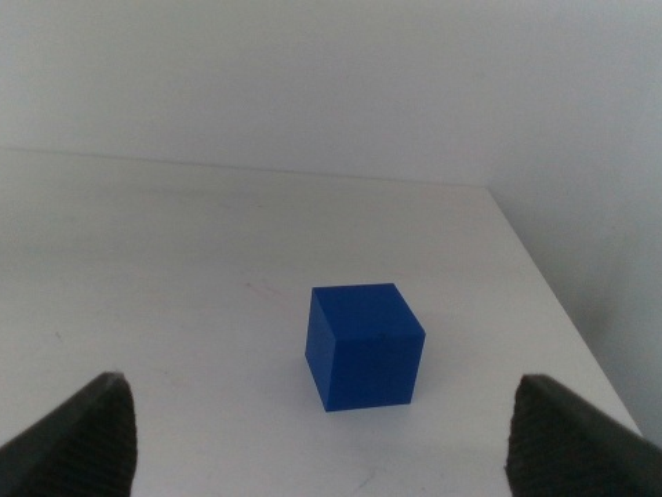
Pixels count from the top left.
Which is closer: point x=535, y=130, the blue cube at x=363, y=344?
The blue cube at x=363, y=344

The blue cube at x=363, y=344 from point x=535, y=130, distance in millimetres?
Around 404mm

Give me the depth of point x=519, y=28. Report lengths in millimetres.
Around 591mm

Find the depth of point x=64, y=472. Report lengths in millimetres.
Around 83mm

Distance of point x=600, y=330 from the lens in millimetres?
Around 680mm

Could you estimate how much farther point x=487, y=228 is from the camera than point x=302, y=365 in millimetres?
Around 209mm

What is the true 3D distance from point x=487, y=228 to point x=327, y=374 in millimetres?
Around 304mm

